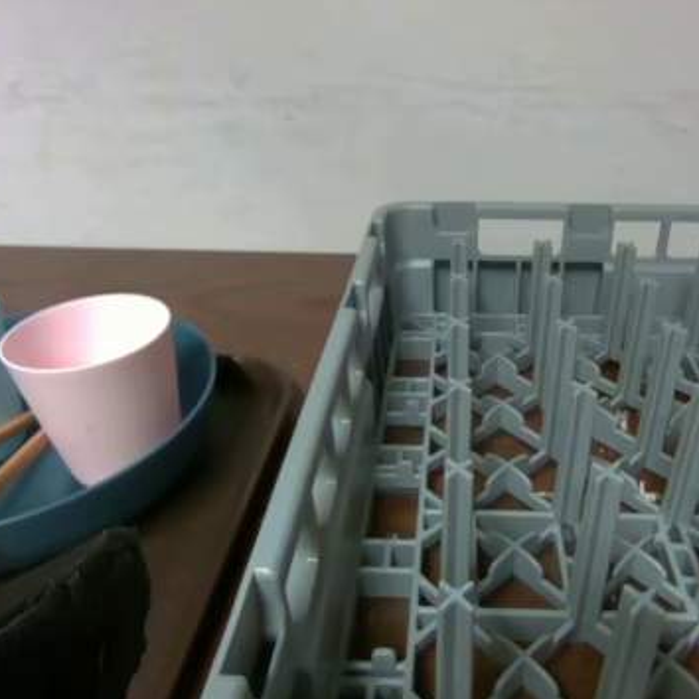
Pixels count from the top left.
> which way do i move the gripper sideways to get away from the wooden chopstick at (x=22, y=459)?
right
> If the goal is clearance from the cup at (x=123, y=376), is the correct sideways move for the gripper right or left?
right
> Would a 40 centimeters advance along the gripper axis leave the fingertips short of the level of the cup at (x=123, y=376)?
no
